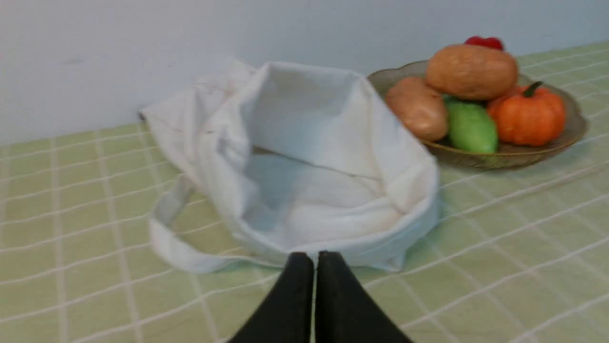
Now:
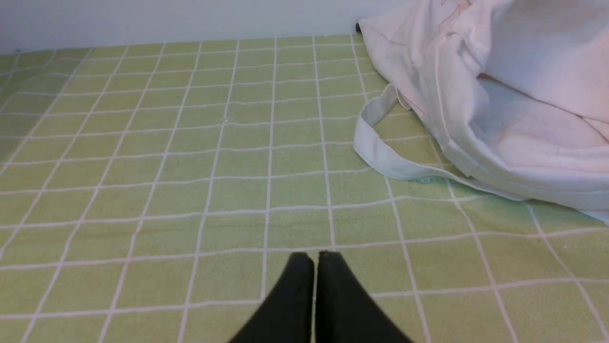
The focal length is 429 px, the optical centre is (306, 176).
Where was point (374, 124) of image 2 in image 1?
[171, 218]
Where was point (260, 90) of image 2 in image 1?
[40, 202]
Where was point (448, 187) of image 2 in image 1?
[253, 269]
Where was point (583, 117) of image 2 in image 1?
[352, 175]
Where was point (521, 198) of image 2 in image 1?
hidden
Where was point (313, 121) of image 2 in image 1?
[106, 227]
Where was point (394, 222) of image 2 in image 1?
[203, 322]
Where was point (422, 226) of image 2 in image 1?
[231, 317]
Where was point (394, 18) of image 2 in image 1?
[178, 105]
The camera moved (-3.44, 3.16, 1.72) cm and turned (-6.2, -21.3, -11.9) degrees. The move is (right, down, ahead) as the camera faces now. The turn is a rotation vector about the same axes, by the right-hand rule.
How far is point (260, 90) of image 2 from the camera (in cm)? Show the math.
Same point in image 1: (40, 202)
Lens distortion: small
Corrected for the turn = (40, 202) rotated by (6.2, 21.3, 11.9) degrees = (230, 122)
Shift in y = 122 − 90 = 32 px
Pixels from centre = 122 − 176 = -54 px
Depth = (focal length × move down − pixels from centre × move ahead) ÷ shift = (429 × 3.16 − (-54) × 1.72) ÷ 32 = (1355.64 − (-92.88)) ÷ 32 = 1448.52 ÷ 32 = 45.3 cm
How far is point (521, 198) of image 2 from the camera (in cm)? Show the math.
Same point in image 1: hidden, so can't triangulate
Estimated depth ≈ 31.1 cm
